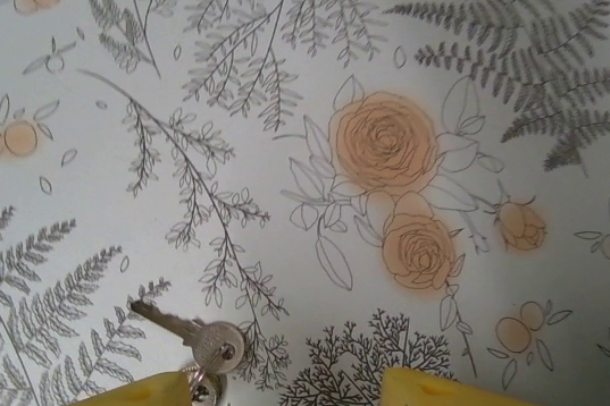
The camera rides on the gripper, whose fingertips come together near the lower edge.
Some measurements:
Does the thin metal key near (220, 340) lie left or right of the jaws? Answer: left
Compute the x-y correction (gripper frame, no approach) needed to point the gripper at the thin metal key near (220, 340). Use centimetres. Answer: 2.0 cm to the left; 2.4 cm down
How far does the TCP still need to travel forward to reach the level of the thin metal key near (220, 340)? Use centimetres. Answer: 4.5 cm
